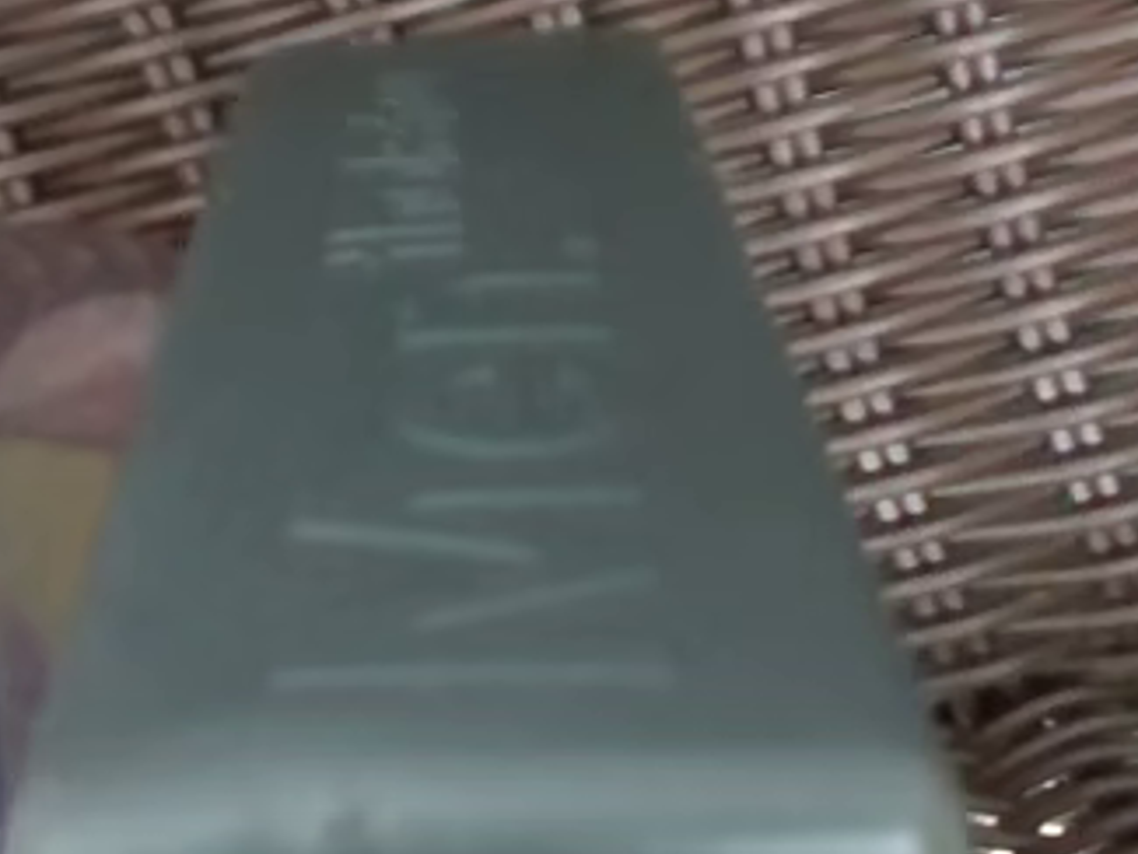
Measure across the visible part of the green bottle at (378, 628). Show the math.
Actual size: about 3.2 cm
Edges: (78, 628), (887, 628)
Size in the image = 887 - 78 = 809 px
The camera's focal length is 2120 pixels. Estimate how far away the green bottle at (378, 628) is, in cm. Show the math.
Depth = focal length * actual size / size in the image = 2120 * 3.2 / 809 = 8.4 cm
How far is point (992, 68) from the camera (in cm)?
22.7
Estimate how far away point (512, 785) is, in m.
0.077
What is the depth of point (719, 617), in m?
0.085
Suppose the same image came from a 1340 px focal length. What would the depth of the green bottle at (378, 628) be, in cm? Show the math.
Depth = focal length * actual size / size in the image = 1340 * 3.2 / 809 = 5.3 cm
